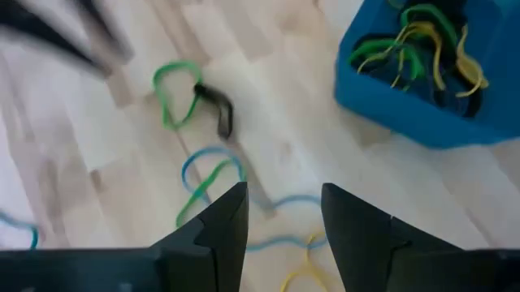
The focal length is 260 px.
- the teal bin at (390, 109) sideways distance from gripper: right by 0.083 m
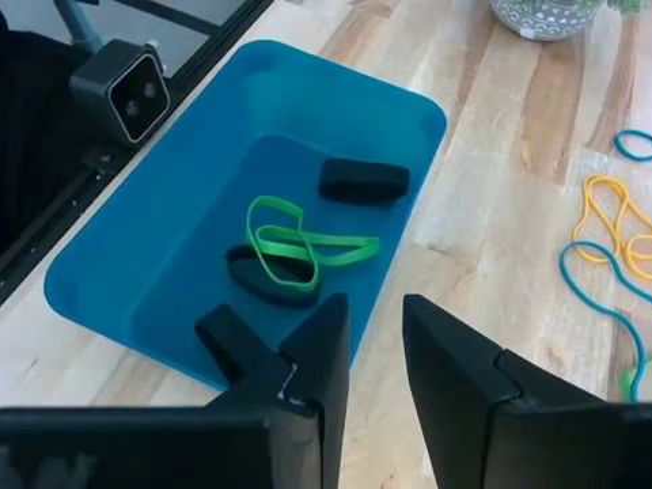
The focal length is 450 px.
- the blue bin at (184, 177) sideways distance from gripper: left by 0.098 m
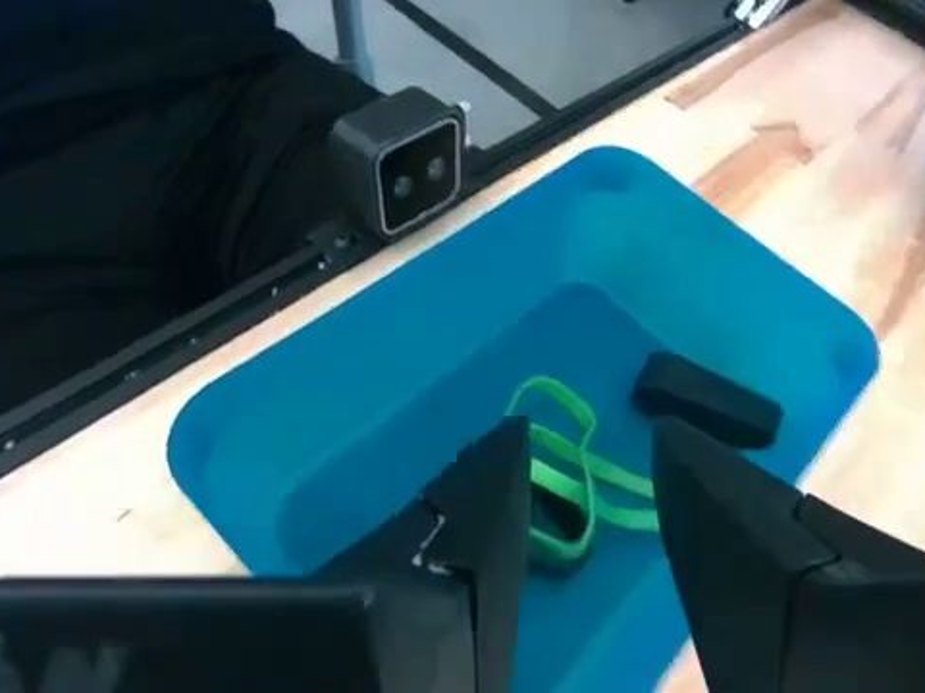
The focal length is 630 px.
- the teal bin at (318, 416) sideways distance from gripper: left by 0.084 m
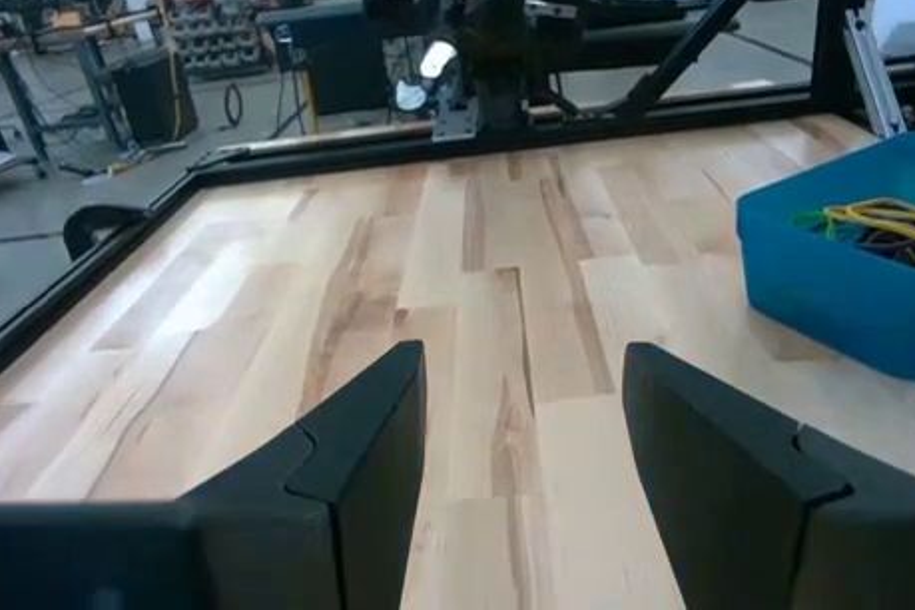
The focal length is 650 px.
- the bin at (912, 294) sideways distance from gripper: right by 0.169 m
